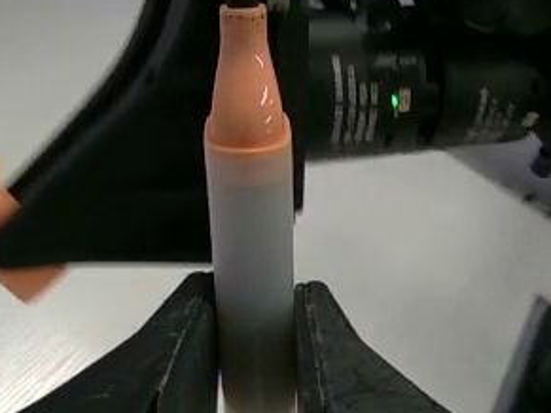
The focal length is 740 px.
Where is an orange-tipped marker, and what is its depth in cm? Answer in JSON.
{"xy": [250, 190], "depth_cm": 12.4}
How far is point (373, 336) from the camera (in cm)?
61.4
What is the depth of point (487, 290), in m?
0.700
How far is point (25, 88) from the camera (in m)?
0.662
